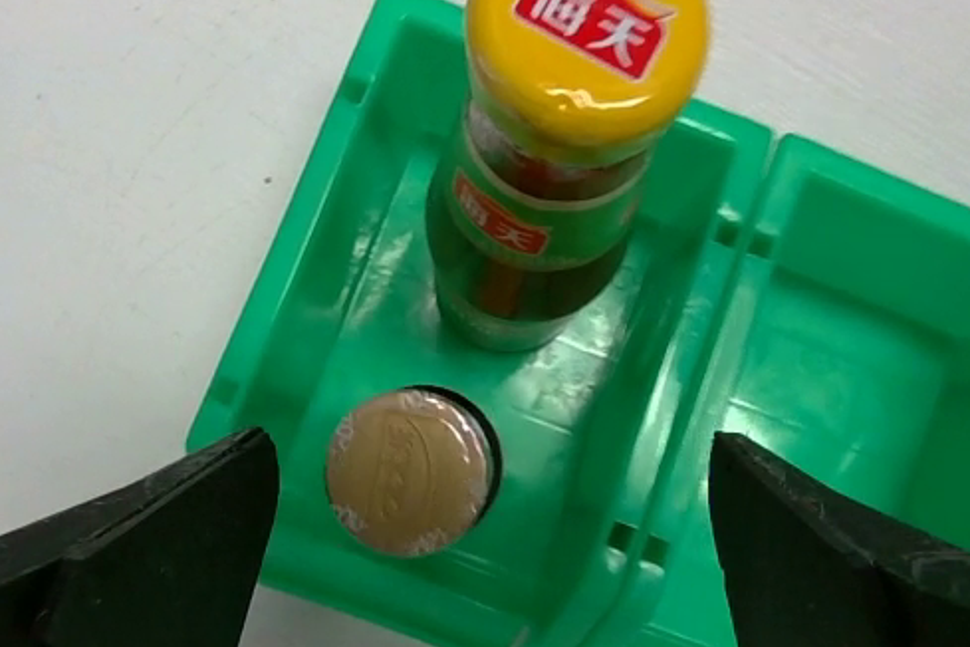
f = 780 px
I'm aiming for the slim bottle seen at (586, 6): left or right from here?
right
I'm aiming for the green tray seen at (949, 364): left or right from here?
right
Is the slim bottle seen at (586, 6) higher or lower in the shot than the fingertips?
higher
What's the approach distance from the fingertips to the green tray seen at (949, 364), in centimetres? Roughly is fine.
11 centimetres
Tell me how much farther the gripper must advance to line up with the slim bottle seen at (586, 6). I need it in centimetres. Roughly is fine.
2 centimetres
